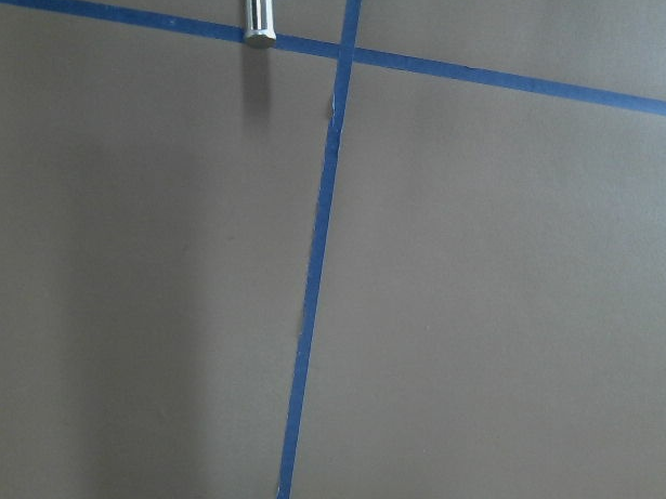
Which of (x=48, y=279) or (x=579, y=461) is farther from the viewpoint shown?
(x=579, y=461)

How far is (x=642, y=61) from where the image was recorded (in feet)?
1.216

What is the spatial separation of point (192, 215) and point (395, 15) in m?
0.198

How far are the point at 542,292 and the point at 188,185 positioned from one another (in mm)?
271

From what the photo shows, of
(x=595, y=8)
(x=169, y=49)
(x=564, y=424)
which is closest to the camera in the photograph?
(x=169, y=49)

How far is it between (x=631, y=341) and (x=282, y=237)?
0.931ft

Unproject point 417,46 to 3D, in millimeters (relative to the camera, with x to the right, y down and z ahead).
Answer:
(59, -143, 351)

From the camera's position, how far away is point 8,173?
329mm

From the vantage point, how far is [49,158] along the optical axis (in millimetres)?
331

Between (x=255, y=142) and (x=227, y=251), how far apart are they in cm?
7.8

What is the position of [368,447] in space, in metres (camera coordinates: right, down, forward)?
(0.027, 0.149, 0.377)

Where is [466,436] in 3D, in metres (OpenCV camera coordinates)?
(0.102, 0.143, 0.385)

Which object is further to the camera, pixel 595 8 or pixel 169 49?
pixel 595 8

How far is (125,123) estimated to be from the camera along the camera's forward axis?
0.334m

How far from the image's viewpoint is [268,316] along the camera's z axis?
0.359 meters

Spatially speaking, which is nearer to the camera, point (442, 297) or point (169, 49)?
point (169, 49)

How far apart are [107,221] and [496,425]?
0.323 meters

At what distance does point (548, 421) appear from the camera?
0.391 m

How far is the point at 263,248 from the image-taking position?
1.159 feet

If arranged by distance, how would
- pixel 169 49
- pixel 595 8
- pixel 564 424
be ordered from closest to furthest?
1. pixel 169 49
2. pixel 595 8
3. pixel 564 424

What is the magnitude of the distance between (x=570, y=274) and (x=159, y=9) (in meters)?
0.348

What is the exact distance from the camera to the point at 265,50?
1.114 feet

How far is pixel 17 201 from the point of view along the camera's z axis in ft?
1.089
